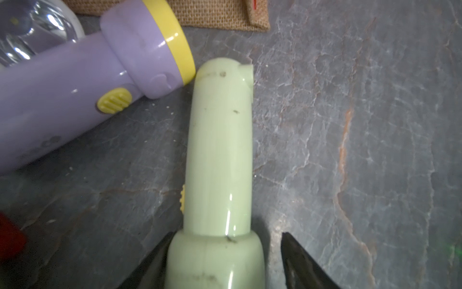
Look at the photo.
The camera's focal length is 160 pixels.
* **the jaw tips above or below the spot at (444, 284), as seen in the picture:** above
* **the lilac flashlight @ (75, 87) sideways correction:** 2.8 inches left
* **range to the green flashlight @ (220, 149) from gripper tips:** 2.0 inches
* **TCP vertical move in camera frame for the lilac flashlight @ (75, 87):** up
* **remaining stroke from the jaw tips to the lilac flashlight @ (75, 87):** 0.6 inches
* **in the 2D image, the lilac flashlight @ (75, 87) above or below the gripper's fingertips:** above
